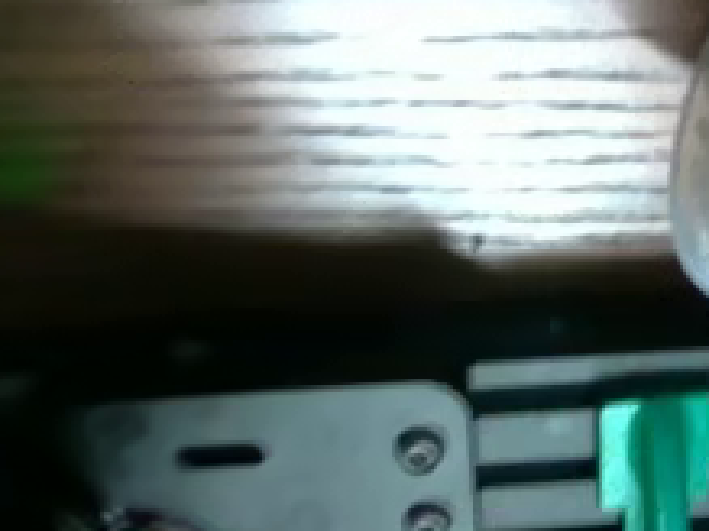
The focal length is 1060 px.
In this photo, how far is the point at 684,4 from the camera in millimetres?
165

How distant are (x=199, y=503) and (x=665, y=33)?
0.379 ft

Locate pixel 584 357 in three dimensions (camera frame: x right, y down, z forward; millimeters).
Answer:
(41, 17, 185)

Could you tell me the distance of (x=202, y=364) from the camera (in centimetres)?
19.3

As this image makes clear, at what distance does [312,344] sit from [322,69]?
0.166ft

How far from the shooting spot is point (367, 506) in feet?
0.63

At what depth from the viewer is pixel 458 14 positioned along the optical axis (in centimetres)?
16.8

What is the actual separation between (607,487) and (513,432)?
0.02 m

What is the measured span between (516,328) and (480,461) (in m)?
0.03

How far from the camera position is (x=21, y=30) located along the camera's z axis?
0.17 metres

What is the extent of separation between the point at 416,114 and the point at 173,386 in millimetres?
62

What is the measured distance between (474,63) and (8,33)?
0.243 feet

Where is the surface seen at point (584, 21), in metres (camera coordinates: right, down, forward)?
(0.038, -0.040, 0.168)

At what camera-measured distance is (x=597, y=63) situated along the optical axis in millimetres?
172

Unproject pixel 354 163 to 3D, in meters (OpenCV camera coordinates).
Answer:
(0.001, -0.018, 0.186)

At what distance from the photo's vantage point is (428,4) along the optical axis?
0.550 feet

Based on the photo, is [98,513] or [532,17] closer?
[532,17]

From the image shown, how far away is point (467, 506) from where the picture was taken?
7.57 inches

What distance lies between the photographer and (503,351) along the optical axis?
189 millimetres
